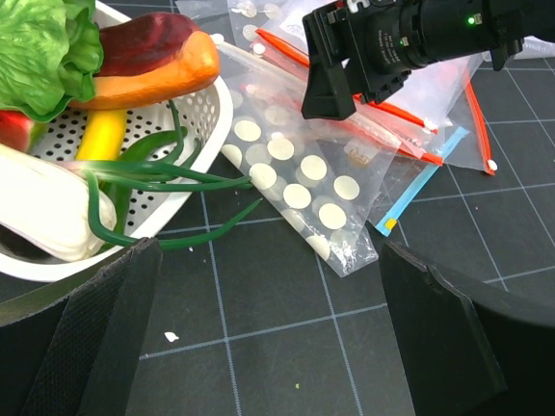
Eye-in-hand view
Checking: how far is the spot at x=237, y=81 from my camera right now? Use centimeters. around 46.1 centimeters
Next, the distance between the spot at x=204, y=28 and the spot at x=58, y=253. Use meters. around 0.360 meters
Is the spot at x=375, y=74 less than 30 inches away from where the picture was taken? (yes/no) yes
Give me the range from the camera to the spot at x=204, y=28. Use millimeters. around 485 millimeters
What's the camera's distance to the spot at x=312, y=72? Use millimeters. around 366 millimeters
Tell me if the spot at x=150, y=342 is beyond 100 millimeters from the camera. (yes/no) yes
